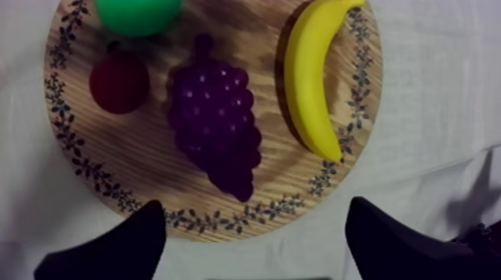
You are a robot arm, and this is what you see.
Where, right or left, would the pear be in a top-bottom flipped copy of the picture?
1) right
2) left
2
If a horizontal line sweeps up the photo from its bottom edge, which would it touch first, the banana or the pear?
1) the pear
2) the banana
2
If tape were laid horizontally from the left edge of the picture, which would it reach using less tape, the pear or the grapes at (215, 126)?
1) the pear
2) the grapes
1
Is the grapes at (215, 126)'s pixel column index in the image lower than the banana's?
1) no
2) yes
2
If I nudge the red fruit at (119, 81) away from the banana, which way does it travel in the photo, left or right?
1) right
2) left
2
